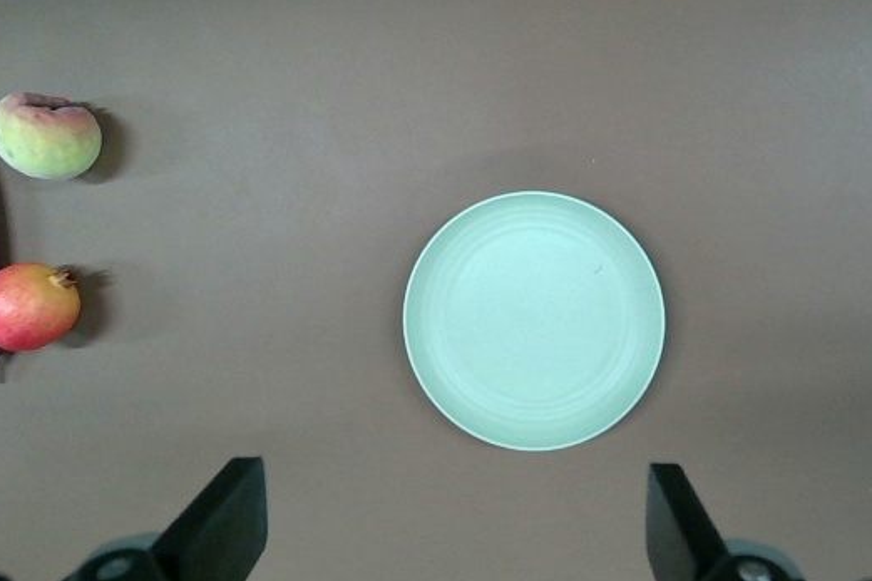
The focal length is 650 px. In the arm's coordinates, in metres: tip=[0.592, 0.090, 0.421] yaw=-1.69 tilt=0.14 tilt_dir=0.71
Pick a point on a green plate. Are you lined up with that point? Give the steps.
Green plate: pixel (536, 302)
Going straight down, the gripper lands at: (537, 296)
Offset right in the image ~ -0.001 m
Offset up in the image ~ -0.005 m
Image right, in the arm's axes = (cos(yaw), sin(yaw)) = (cos(-1.69), sin(-1.69)) = (-0.119, -0.993)
Image up, in the arm's axes = (-sin(yaw), cos(yaw)) = (0.993, -0.119)
Move = offset right * image right + offset up * image up = -0.001 * (-0.119, -0.993) + (-0.005) * (0.993, -0.119) = (-0.005, 0.002) m
Goal = tip + move = (0.592, 0.090) + (-0.005, 0.002) = (0.587, 0.092) m
Length of the move = sqrt((-0.005)**2 + 0.002**2) = 0.005 m
Lined up (within 0.02 m)? 0.005 < 0.02, so yes
